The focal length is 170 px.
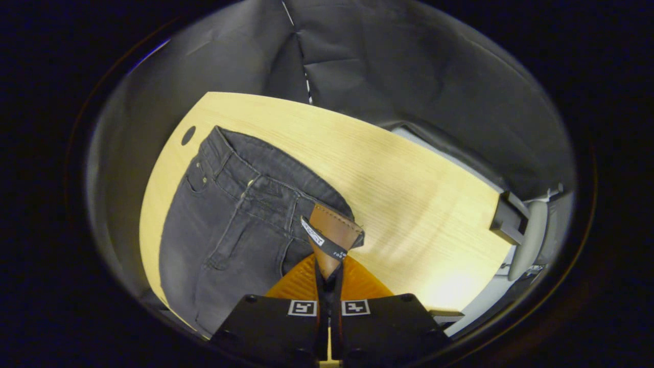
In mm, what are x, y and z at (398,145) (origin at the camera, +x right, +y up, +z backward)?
(77, 52, -162)

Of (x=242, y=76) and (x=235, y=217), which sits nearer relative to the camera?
(x=235, y=217)

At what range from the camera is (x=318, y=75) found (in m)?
0.617

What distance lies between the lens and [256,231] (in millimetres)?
146

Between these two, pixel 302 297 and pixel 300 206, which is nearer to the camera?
pixel 302 297

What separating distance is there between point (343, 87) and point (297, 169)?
31.61 inches

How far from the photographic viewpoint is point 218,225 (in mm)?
156

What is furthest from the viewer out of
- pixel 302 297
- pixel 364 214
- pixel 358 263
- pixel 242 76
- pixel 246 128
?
pixel 242 76

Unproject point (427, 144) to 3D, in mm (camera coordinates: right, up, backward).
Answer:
(755, 375, -1041)

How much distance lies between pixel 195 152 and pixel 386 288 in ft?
1.139

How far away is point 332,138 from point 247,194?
0.381 ft

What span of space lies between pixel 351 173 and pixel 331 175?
2.0cm

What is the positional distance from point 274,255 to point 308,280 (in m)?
0.057

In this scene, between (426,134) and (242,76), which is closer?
(242,76)

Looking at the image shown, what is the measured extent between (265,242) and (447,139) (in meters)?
1.221

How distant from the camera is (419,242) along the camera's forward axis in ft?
0.422

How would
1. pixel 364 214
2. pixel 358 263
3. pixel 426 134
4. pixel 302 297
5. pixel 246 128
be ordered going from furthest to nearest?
pixel 426 134 → pixel 246 128 → pixel 364 214 → pixel 358 263 → pixel 302 297

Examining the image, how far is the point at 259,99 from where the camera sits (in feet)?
0.740

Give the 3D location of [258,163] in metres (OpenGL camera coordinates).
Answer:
(-0.076, 0.031, -0.168)

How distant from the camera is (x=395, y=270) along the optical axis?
0.411 ft

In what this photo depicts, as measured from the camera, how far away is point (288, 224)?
14.4 centimetres

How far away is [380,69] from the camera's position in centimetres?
56.8

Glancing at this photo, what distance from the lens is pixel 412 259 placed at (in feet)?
0.411
